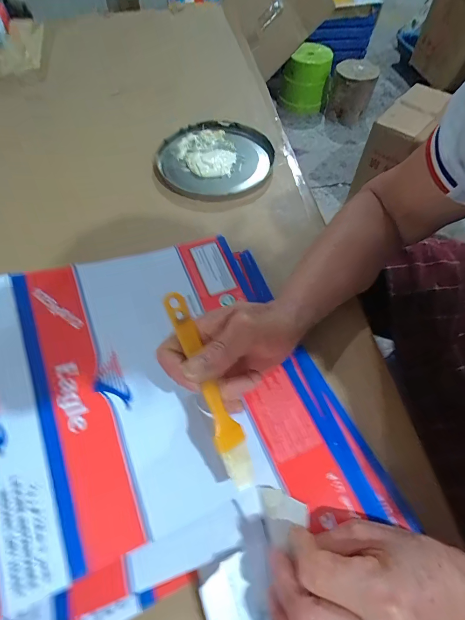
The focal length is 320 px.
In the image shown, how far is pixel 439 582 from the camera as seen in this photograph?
0.17m

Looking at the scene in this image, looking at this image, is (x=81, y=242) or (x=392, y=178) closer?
(x=392, y=178)

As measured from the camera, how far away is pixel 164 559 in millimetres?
221

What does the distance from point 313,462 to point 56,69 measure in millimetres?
718

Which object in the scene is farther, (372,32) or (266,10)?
(372,32)

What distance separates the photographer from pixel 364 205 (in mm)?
340

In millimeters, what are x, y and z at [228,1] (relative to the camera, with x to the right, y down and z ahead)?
(-13, -1168, 1221)

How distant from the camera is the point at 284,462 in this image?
24.7cm

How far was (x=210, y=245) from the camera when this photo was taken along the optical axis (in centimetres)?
34.3

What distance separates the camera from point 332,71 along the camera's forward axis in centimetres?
187.3

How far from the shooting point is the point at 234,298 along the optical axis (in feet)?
1.06

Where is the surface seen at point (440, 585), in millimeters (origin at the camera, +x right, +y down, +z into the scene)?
(111, 148, 173)

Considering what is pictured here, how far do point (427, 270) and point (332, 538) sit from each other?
0.37 m

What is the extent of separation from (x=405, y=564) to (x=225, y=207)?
0.38 meters

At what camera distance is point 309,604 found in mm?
167

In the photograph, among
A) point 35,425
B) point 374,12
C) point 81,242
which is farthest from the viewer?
point 374,12

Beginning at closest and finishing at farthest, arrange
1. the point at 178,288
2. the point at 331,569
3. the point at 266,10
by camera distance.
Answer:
1. the point at 331,569
2. the point at 178,288
3. the point at 266,10

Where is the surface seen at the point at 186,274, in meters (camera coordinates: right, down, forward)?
(-0.045, -0.035, 0.321)

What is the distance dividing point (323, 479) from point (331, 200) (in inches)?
59.25

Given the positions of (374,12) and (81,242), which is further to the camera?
(374,12)

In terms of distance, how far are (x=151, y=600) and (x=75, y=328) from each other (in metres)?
0.21

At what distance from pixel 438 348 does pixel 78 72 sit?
31.76 inches

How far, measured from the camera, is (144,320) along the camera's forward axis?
293 mm
